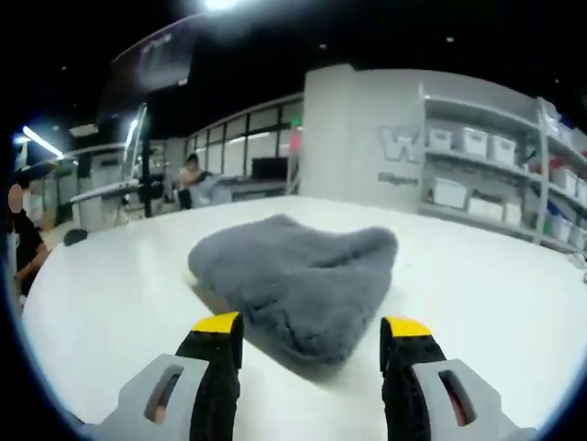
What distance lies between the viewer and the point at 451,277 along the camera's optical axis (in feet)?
0.79

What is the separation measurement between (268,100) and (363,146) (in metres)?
2.50

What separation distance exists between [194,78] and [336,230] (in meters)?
4.04

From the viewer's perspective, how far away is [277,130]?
361.7cm

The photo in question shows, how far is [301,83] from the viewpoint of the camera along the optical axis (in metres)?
2.92

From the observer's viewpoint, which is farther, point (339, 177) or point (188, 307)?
point (339, 177)

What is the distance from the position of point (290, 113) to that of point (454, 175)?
311.3 centimetres

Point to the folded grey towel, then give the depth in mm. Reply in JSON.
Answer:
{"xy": [298, 280], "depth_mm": 147}

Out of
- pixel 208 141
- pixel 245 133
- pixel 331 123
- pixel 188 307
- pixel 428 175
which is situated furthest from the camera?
pixel 208 141

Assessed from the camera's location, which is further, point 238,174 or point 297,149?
point 238,174

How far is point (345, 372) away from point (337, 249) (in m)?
0.11

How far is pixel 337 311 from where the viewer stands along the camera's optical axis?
12.1 cm

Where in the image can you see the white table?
(477, 294)

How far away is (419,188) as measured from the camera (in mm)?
2107

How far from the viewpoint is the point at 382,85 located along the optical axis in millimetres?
1994

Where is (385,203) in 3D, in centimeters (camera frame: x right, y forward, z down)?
(104.4, 239.1, -33.2)

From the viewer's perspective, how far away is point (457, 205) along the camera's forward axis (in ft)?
5.26

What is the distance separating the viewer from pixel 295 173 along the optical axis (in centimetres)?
270.4

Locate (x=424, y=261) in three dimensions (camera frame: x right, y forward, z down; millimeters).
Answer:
(214, 303, 59)
